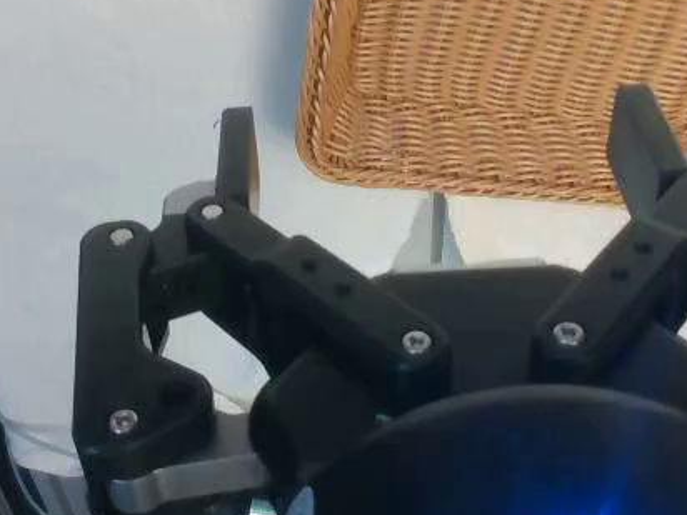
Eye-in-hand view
Next, the distance between the surface at 379,210 and the surface at 491,100. Approx. 12.4cm
Check whether the distance from the camera to the surface at 34,30 is below 80cm. Yes
the surface at 379,210 further than 96cm from cam No
Estimate the camera's range to the surface at 624,74. Approx. 63.4cm
Estimate the true distance between the surface at 34,30 and the surface at 674,27. Approx. 38.3cm
